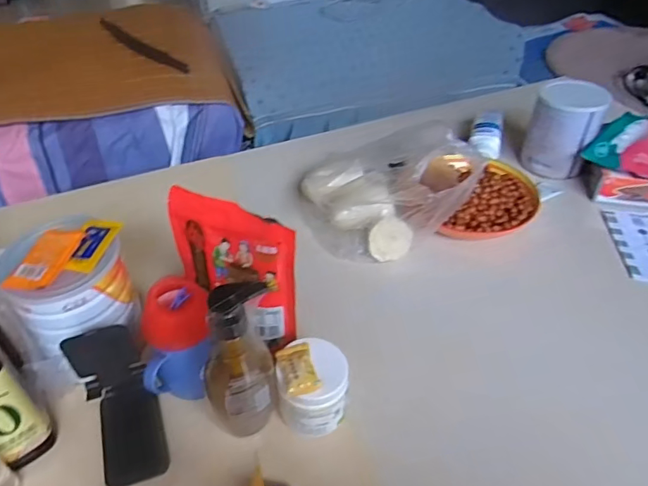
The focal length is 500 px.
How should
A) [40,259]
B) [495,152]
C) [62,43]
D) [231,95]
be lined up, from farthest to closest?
[62,43] → [231,95] → [495,152] → [40,259]

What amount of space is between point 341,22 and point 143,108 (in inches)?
25.50

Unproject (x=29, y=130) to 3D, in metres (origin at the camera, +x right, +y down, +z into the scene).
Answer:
(-0.745, -0.284, 1.184)

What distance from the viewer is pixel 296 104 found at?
1.41 m

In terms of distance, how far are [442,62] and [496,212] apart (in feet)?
3.05

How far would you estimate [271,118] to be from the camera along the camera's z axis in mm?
1406

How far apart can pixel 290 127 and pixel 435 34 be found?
527 mm

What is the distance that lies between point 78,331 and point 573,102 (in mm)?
789

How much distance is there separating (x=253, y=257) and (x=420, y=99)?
1.22 m

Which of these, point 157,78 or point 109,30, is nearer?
point 157,78

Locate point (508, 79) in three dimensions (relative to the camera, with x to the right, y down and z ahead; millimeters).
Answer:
(564, -508, 1618)

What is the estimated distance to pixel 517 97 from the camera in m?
0.94

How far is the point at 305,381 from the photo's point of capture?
18.97 inches

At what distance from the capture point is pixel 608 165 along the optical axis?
0.81 metres

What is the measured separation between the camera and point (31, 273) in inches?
19.03

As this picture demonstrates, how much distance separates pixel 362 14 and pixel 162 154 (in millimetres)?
743

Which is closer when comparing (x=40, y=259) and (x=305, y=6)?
(x=40, y=259)

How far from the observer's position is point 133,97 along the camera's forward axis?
134.4 centimetres

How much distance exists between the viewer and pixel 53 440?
523 millimetres

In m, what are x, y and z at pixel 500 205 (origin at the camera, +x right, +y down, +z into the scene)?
(0.262, -0.056, 0.789)

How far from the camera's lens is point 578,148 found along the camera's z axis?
2.791 feet

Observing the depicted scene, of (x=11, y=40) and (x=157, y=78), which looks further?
(x=11, y=40)

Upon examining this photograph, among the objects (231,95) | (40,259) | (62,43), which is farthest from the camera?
(62,43)
